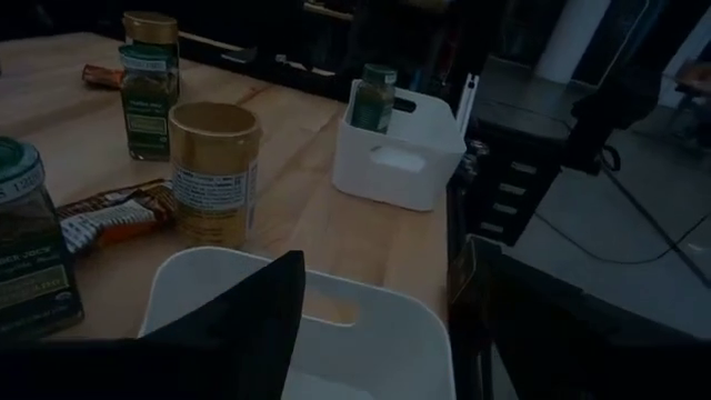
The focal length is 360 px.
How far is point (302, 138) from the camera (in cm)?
51.1
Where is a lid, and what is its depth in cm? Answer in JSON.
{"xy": [379, 73], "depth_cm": 45.6}
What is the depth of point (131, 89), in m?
0.336
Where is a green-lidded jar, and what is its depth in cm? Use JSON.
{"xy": [373, 101], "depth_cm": 47.5}
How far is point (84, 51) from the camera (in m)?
0.604
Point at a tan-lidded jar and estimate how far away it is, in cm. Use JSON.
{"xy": [198, 159], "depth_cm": 22.8}
